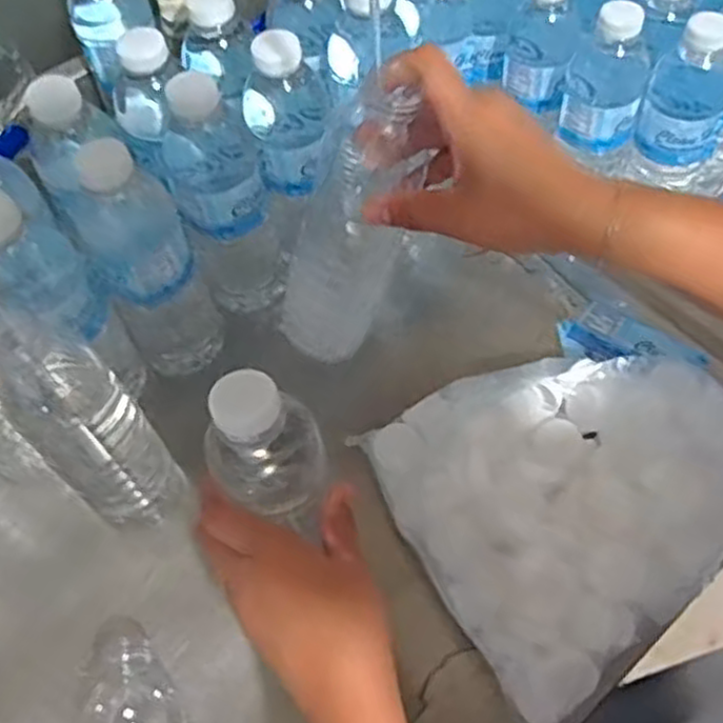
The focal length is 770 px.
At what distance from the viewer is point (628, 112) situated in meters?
0.58

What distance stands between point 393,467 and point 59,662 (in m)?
0.24

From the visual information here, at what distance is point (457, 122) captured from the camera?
0.38 m

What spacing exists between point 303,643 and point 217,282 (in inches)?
12.08

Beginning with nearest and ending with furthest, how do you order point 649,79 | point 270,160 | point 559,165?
1. point 559,165
2. point 270,160
3. point 649,79

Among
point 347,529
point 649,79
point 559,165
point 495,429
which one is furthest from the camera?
point 649,79

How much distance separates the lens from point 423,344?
0.61m

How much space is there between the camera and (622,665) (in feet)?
1.44

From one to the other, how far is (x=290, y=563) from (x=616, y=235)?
23.0 cm

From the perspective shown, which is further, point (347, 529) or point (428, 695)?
point (428, 695)

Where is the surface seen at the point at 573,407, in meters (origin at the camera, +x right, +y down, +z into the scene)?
(0.140, 0.031, 0.504)

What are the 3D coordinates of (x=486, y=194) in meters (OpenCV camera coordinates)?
(0.063, -0.084, 0.383)

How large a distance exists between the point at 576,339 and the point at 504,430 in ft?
0.53

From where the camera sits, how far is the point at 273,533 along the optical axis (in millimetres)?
395

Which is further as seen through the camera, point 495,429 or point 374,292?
point 374,292

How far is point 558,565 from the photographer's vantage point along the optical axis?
0.44 m

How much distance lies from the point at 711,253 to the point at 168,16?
1.393 feet

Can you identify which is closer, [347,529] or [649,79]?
[347,529]

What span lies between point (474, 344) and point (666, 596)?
0.775 ft

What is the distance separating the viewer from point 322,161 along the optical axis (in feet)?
1.76

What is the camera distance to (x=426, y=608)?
51.1 cm

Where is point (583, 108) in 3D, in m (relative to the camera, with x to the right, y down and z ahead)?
(0.171, -0.194, 0.585)

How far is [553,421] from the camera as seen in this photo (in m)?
0.48
